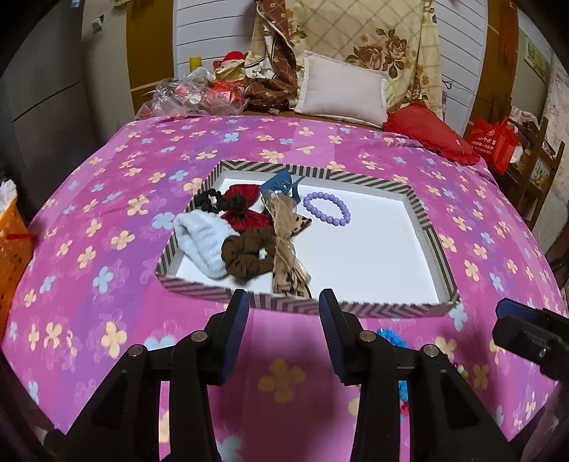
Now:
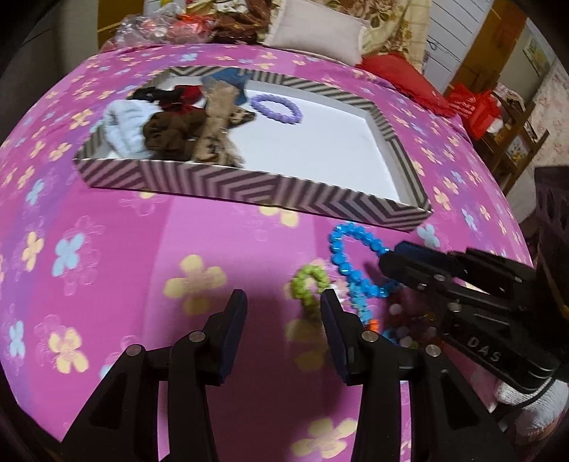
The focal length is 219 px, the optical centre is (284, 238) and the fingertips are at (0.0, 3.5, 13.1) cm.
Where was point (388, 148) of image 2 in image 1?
[425, 236]
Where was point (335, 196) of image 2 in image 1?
[384, 309]
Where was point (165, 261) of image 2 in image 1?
[257, 364]
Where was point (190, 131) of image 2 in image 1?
[260, 248]
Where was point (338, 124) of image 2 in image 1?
[380, 215]
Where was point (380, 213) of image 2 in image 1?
[418, 311]
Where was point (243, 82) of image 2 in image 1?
[296, 184]
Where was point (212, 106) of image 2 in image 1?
[278, 224]
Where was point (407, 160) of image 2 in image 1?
[439, 247]
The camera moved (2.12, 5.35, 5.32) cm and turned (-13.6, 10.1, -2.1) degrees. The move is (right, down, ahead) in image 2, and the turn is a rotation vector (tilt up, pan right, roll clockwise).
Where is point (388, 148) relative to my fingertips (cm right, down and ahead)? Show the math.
Same point in image 1: (425, 236)
Lens distortion: too large to triangulate
Depth by eye ≈ 24.4 cm
Right of the camera ≈ 13.5 cm
Down from the camera ≈ -11.8 cm
From the fingertips = (right, down, depth) - fingertips = (13.5, -11.8, 24.4) - (0.0, 3.5, 13.1) = (13.5, -15.3, 11.3) cm
Would closing now pinch that exact spot? no
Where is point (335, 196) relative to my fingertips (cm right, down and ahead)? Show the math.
Same point in image 1: (384, 309)
Lens distortion: too large to triangulate
Depth by eye ≈ 15.6 cm
Right of the camera = (x - centre x) * depth / focal length = (335 - 284) * 15.6 / 219 = 3.6 cm
Down from the camera = (y - centre y) * depth / focal length = (196 - 238) * 15.6 / 219 = -3.0 cm
From the fingertips = (right, down, depth) - fingertips = (3.6, -3.0, 15.6) - (0.0, 3.5, 13.1) = (3.6, -6.5, 2.5) cm
Would closing now pinch that exact spot? no
